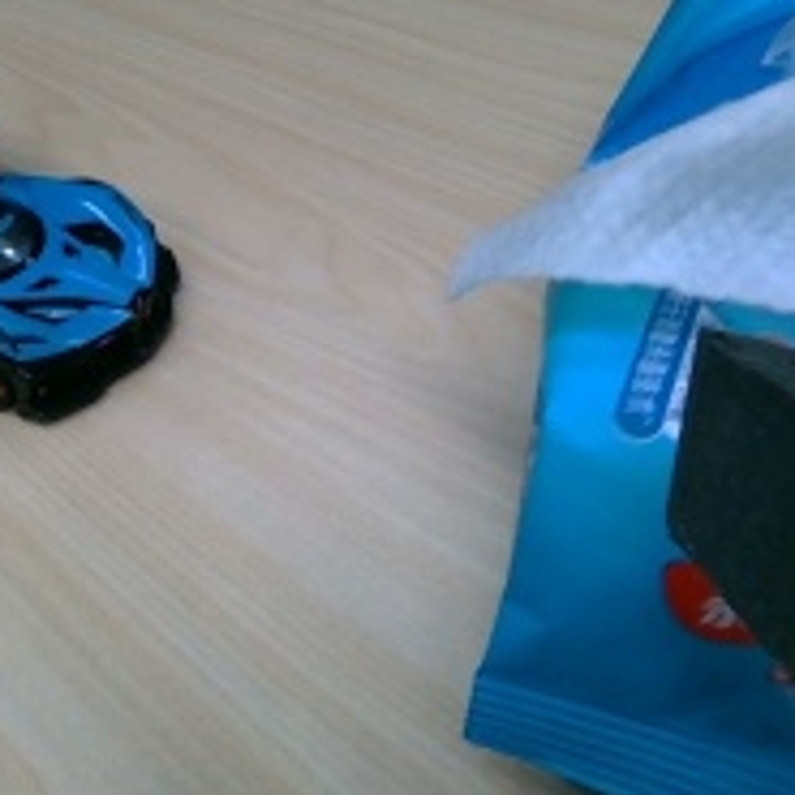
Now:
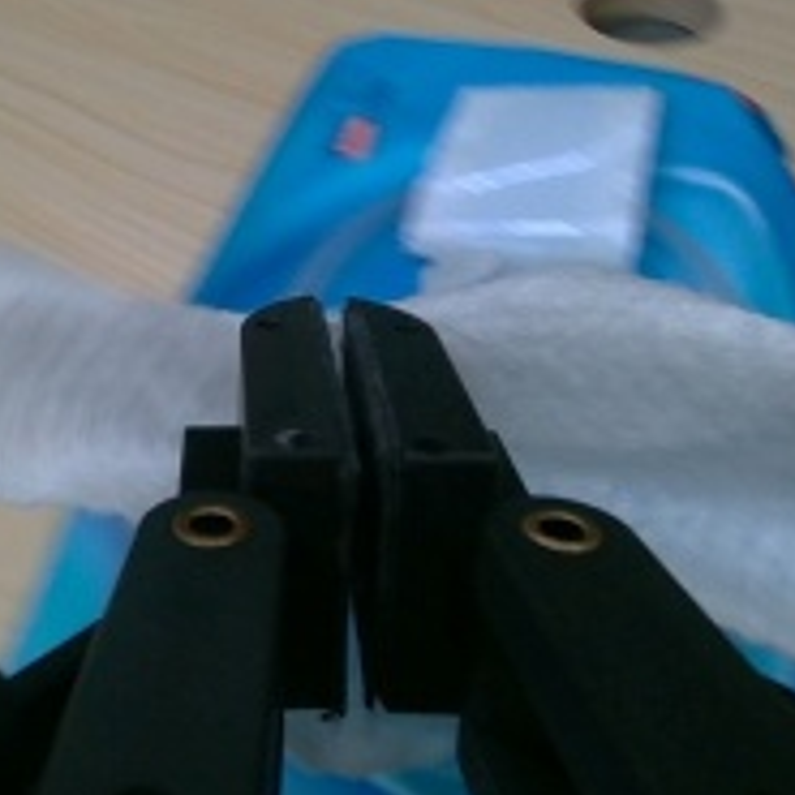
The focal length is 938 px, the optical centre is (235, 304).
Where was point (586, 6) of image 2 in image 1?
out of view
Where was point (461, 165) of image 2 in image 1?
out of view
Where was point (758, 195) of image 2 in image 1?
out of view
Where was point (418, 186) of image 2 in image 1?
out of view
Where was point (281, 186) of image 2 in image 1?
out of view
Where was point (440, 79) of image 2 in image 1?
out of view
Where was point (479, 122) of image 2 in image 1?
out of view
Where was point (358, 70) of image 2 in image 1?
out of view
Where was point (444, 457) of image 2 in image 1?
on the gripper
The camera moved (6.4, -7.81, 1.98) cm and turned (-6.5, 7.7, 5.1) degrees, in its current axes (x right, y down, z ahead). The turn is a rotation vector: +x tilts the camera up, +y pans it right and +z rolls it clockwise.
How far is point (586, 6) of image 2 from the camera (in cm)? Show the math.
Match in image 1: out of view, so can't triangulate
Estimated depth: about 34.0 cm
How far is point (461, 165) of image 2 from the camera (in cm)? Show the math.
Match in image 1: out of view, so can't triangulate
Estimated depth: about 17.2 cm
